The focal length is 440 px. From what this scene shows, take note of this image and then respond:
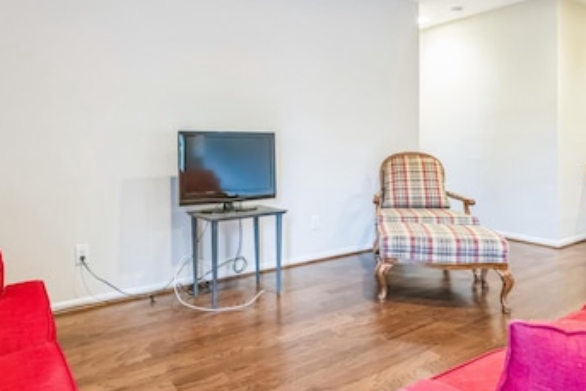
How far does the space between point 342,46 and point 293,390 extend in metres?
2.88

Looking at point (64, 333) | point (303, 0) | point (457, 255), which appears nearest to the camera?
point (64, 333)

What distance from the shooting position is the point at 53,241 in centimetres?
259

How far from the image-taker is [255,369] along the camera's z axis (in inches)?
82.7

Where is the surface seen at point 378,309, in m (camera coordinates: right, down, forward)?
(0.52, 0.68, 2.83)

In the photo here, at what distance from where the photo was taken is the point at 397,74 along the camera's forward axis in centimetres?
425

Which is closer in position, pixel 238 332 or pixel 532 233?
pixel 238 332

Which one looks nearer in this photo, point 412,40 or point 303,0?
point 303,0

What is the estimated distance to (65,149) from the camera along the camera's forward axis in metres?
2.57

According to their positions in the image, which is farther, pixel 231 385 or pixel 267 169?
pixel 267 169

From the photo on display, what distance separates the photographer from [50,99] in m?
2.49

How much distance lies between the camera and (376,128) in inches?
163

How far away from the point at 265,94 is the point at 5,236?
6.47ft

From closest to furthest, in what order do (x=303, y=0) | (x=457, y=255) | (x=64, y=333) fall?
1. (x=64, y=333)
2. (x=457, y=255)
3. (x=303, y=0)

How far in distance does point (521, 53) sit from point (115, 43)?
4.04 meters

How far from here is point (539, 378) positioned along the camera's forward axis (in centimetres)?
76

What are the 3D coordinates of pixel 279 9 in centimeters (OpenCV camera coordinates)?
(-12, -152, 336)

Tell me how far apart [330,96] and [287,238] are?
1.28 meters

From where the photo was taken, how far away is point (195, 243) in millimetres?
2982

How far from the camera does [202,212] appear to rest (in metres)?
2.89

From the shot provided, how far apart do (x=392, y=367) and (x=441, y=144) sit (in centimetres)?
383

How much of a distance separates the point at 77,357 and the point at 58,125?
4.27 feet

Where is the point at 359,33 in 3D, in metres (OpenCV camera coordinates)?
(0.61, -1.53, 3.92)
